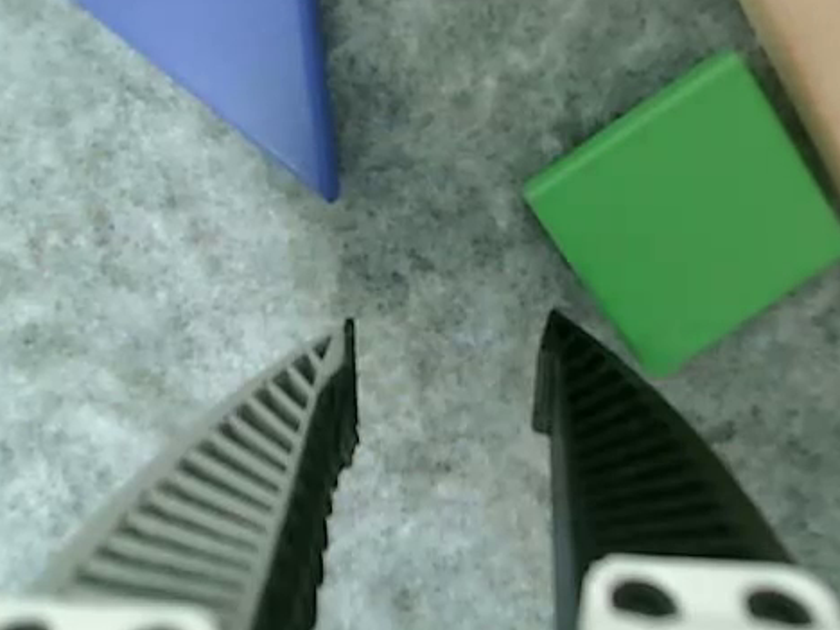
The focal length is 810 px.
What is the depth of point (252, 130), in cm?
11.6
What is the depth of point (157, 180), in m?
0.127
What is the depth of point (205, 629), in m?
0.068
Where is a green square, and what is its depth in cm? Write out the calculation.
Position in the image: (690, 214)
Opposite edges: (586, 285), (792, 145)
Apparent size = √((792 − 586)² + (285 − 145)²) = 249 px
Real size ≈ 3.6 cm
Depth = focal length × real size ÷ apparent size = 810 × 3.6 ÷ 249 = 11.7 cm
